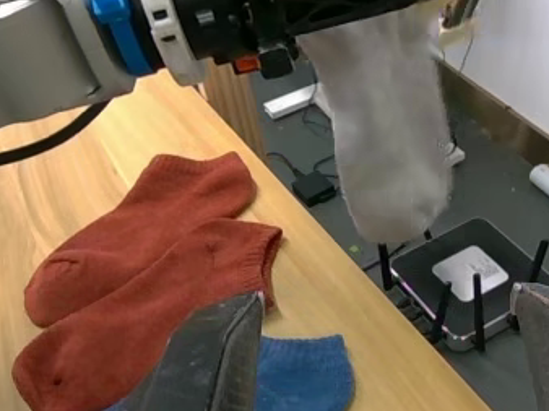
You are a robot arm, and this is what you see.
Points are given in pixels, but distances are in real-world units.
[request] How far would I have to move to get from the point at <223, 41> to the point at <111, 319> in a straight line?
[reply] 22.2 cm
[request] Estimate depth: the point at <237, 246>.
[reply] 44.1 cm
[request] Where along the depth axis is the point at <223, 41>, counting from the camera?
[reply] 25.1 cm
[request] Give an estimate of the distance between the point at <237, 246> and the point at <67, 330>.
[reply] 12.1 cm
[request] What is the depth value of the point at <67, 330>?
[reply] 40.2 cm
[request] Tell which is farther away: the point at <207, 134> or the point at <367, 73>.
[reply] the point at <207, 134>
